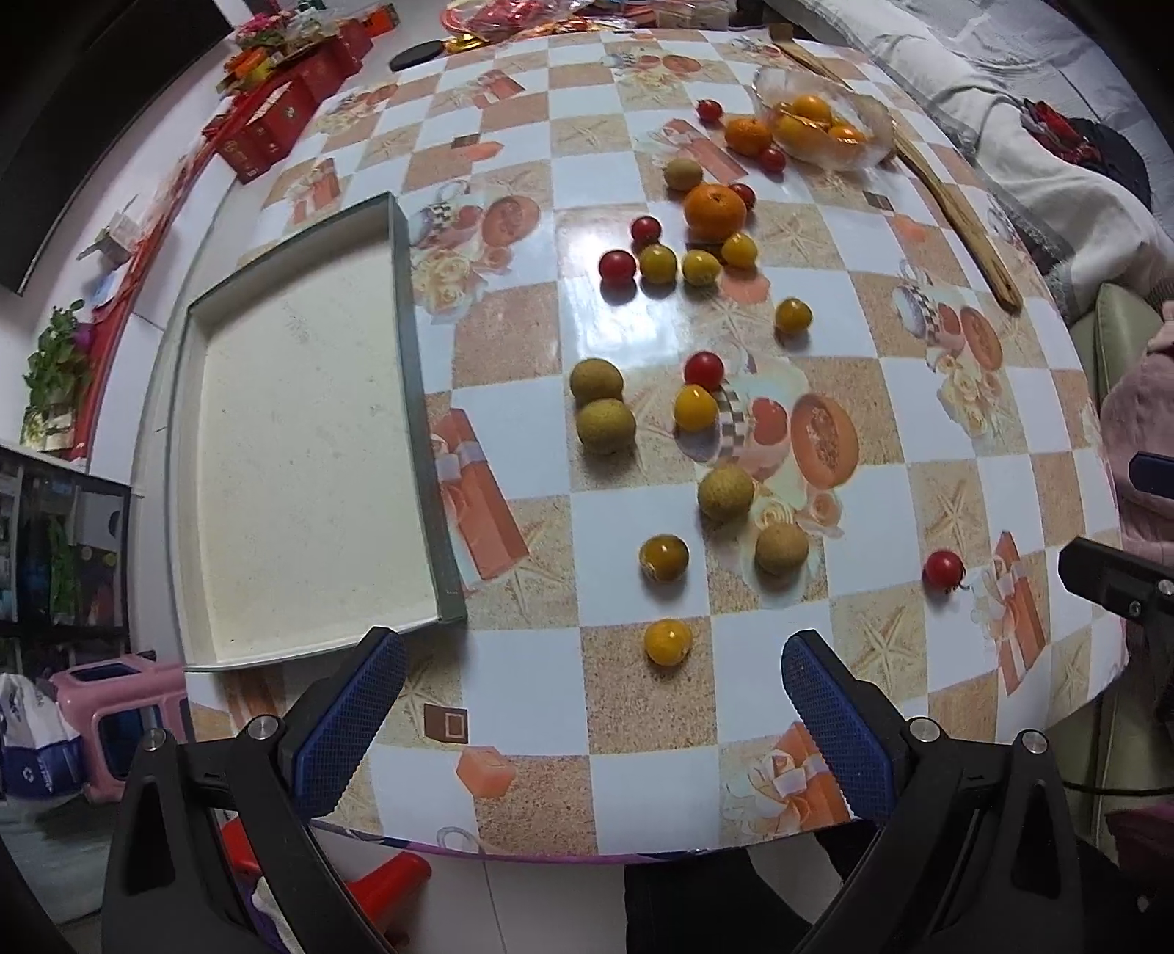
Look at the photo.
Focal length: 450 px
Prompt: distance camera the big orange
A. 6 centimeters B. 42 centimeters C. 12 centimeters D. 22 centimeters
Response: D.

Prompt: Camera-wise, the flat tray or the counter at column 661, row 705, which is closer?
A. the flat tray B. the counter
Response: B.

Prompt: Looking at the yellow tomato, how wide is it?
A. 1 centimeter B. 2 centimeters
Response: B.

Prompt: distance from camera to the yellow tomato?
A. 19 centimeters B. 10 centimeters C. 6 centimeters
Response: A.

